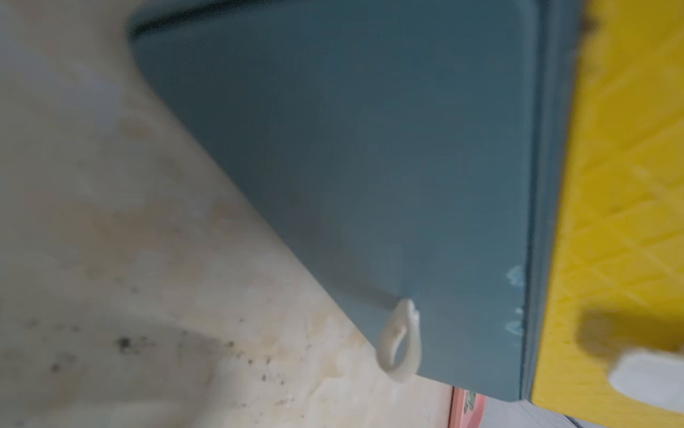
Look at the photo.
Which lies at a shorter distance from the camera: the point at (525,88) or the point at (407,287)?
point at (525,88)

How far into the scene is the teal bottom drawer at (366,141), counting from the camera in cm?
6.4

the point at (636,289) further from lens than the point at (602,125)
Yes.

